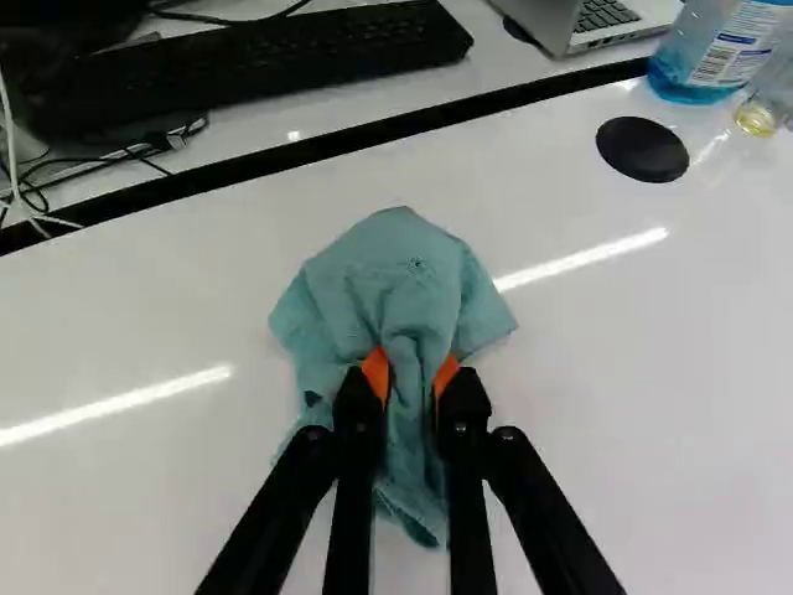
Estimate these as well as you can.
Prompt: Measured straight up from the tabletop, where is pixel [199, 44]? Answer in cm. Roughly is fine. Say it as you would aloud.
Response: Three centimetres

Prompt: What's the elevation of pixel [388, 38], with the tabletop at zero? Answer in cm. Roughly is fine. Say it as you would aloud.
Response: Three centimetres

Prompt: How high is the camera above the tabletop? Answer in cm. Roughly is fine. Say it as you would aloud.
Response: Twenty-one centimetres

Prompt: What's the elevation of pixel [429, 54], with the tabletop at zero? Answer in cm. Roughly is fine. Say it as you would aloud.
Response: Two centimetres

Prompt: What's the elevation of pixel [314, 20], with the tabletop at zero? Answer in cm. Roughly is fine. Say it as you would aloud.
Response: Three centimetres

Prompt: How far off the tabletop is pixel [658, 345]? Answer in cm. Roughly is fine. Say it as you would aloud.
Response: Zero centimetres

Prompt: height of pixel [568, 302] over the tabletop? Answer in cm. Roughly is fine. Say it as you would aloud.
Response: Zero centimetres

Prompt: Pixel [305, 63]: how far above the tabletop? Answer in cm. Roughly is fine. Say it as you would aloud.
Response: Three centimetres

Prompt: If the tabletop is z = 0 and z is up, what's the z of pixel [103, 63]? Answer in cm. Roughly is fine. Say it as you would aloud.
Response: Three centimetres

